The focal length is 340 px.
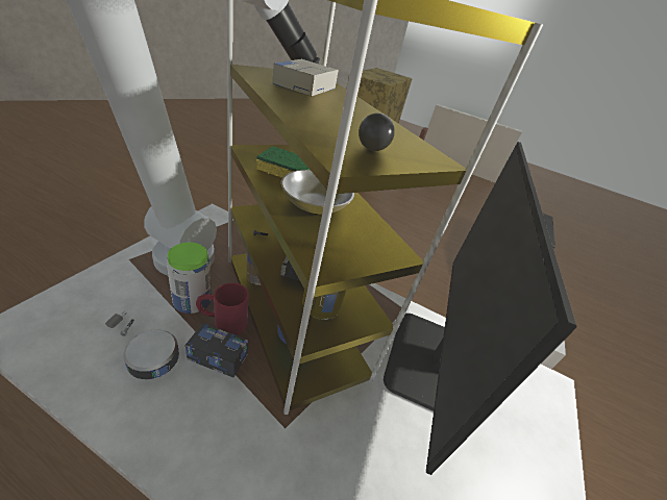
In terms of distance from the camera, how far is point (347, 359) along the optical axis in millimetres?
668

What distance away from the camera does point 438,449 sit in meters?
0.451

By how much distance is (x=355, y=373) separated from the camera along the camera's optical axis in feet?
2.125

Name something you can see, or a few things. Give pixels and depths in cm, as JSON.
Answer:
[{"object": "sponge", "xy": [279, 161], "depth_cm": 58.6}, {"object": "box", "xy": [217, 349], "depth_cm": 60.0}, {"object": "bowl", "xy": [311, 192], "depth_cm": 56.8}]

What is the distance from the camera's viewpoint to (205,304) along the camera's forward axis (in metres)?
0.711

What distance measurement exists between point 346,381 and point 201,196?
2028mm

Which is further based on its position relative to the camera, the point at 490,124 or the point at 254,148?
the point at 254,148

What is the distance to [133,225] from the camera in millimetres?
1956

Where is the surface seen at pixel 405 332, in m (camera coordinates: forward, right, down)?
(0.761, 0.164, 0.187)

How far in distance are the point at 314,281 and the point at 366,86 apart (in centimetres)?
241.7

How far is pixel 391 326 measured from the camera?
0.565 meters

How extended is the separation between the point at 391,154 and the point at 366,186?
74 mm

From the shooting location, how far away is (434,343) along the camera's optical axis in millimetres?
753

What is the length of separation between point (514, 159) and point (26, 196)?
2.538 m

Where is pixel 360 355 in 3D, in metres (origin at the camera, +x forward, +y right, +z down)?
(0.681, 0.054, 0.214)

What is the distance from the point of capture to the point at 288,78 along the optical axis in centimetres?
51.2

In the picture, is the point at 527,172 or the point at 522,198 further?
the point at 527,172
